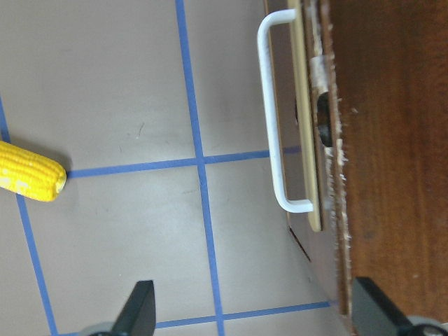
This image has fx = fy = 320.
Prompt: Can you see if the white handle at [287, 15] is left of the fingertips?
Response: no

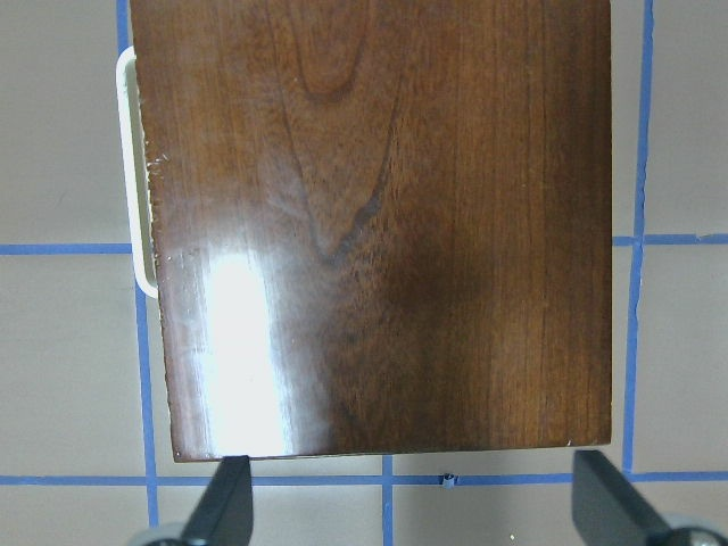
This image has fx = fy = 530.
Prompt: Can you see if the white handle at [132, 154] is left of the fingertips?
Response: yes

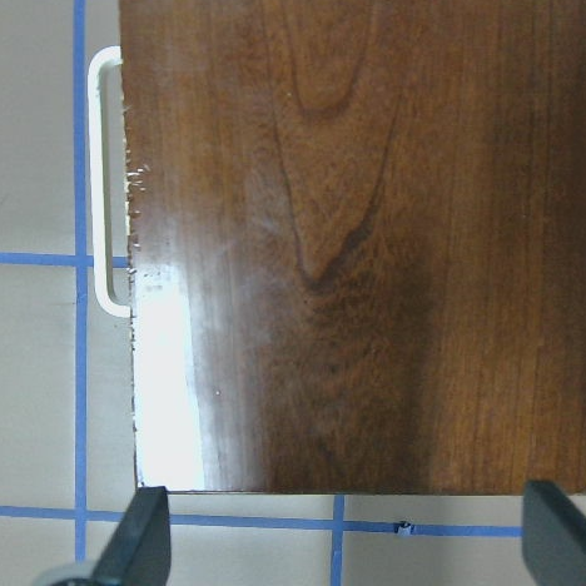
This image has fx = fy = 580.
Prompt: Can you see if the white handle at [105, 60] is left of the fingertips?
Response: yes

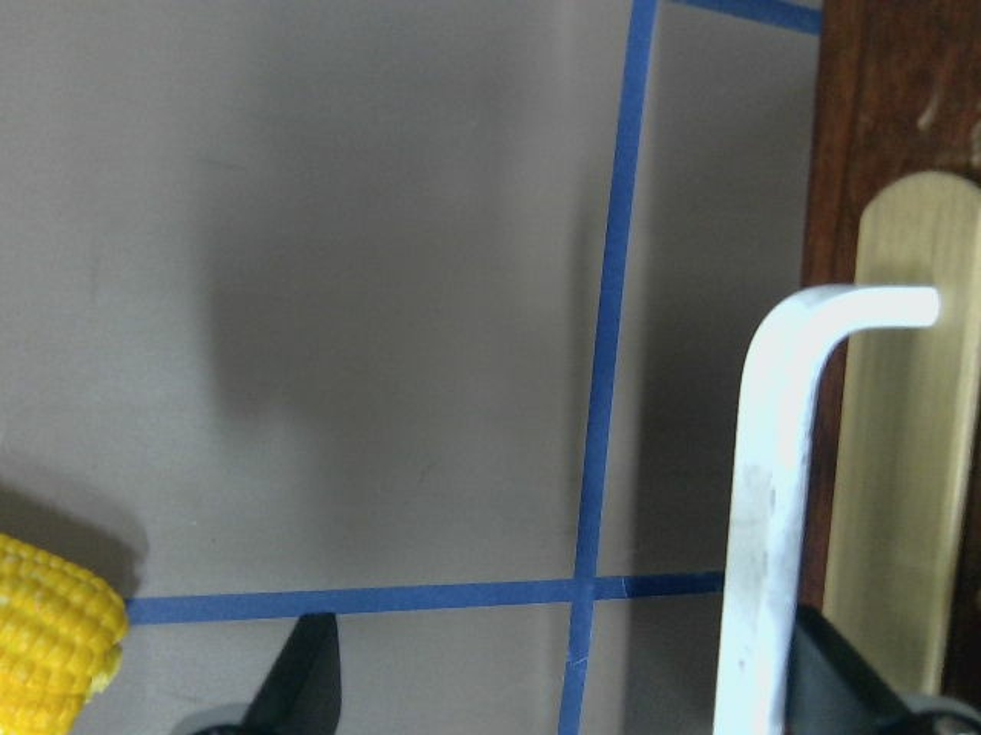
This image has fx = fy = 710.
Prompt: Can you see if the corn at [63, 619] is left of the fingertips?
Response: yes

